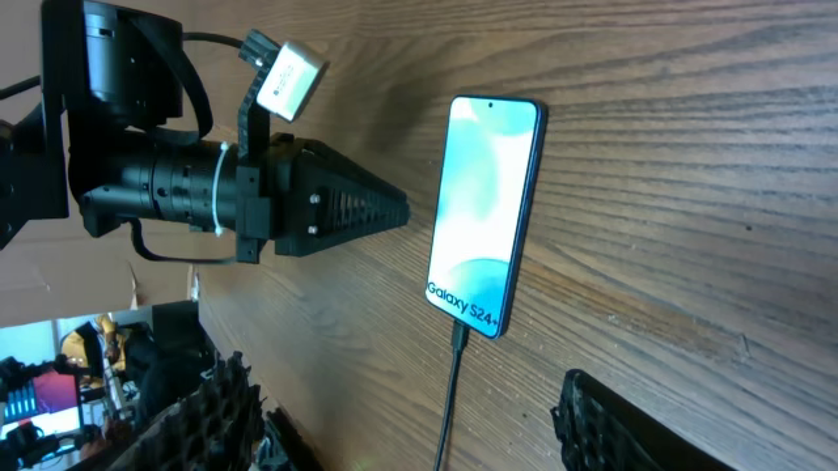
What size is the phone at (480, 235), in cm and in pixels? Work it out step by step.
True span ≈ 15.4 cm
Edge pixels: (468, 324), (500, 97)
Apparent span = √((500 − 468)² + (324 − 97)²) = 229 px
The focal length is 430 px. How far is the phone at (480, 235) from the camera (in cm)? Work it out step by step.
Distance from the camera = focal length × true span ÷ apparent span = 430 × 15.4 ÷ 229 = 28.9 cm
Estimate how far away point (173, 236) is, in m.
0.81
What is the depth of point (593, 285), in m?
0.24
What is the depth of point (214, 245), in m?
0.76
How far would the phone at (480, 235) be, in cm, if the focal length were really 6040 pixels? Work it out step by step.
Distance from the camera = focal length × true span ÷ apparent span = 6040 × 15.4 ÷ 229 = 406.2 cm
